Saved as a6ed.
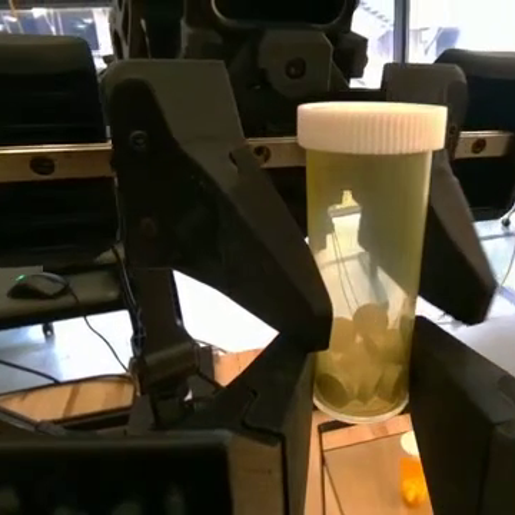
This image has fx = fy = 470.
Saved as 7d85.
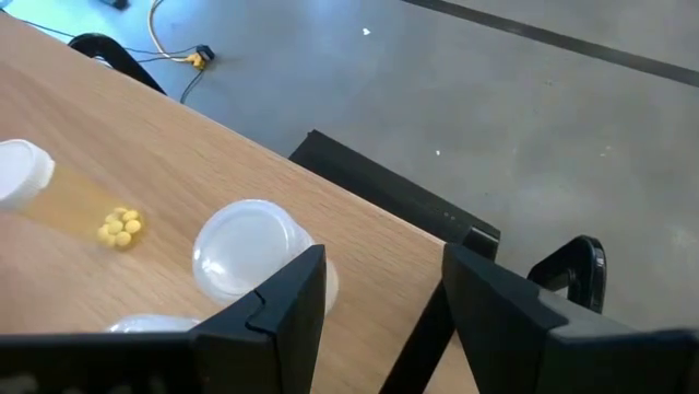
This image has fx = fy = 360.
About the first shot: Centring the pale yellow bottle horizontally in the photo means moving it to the left.
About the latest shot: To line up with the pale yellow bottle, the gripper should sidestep left.
